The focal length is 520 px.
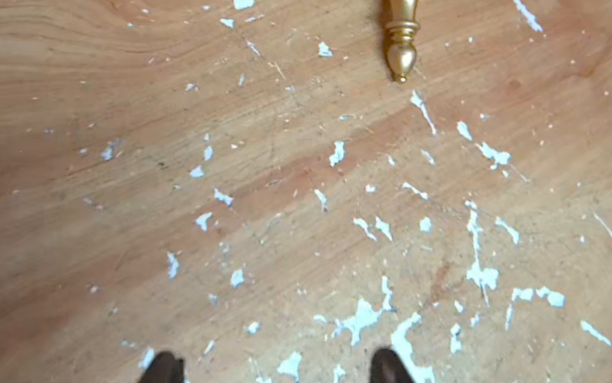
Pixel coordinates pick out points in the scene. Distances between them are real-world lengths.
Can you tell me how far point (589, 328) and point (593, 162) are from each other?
82 mm

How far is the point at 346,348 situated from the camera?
0.212m

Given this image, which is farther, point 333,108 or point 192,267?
point 333,108

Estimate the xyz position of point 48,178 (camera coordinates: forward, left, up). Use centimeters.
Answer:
(17.3, 8.8, 0.5)

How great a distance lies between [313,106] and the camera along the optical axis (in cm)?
22.3

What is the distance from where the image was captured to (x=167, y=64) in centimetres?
19.6

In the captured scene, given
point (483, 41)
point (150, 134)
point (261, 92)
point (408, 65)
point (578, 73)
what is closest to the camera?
point (150, 134)

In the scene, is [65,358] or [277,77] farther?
[277,77]

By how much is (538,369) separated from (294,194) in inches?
5.22

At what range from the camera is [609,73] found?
316mm

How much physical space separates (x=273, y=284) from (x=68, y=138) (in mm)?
90

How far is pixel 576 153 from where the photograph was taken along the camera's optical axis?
29.0cm

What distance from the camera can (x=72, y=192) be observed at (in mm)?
176

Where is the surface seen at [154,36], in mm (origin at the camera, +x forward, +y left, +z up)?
(195, 60, 58)

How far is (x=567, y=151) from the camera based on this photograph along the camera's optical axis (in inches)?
11.31

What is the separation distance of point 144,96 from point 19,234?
0.061 metres

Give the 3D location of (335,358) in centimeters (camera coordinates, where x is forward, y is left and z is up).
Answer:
(21.0, -1.0, -5.6)

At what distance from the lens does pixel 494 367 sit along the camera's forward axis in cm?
24.2

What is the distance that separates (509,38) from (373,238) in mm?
141

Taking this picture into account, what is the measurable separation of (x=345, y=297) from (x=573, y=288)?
0.412 ft

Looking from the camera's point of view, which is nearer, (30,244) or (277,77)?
(30,244)

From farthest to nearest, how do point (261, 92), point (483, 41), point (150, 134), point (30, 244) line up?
1. point (483, 41)
2. point (261, 92)
3. point (150, 134)
4. point (30, 244)

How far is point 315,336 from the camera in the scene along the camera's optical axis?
8.18 inches
